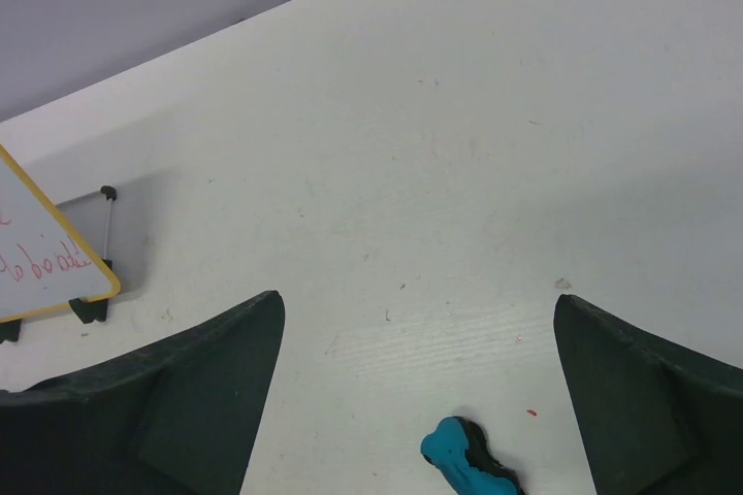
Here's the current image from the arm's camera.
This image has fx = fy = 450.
Question: What's the distance from the claw tips to the blue eraser? Tell me briefly.
Answer: 20.6 centimetres, roughly.

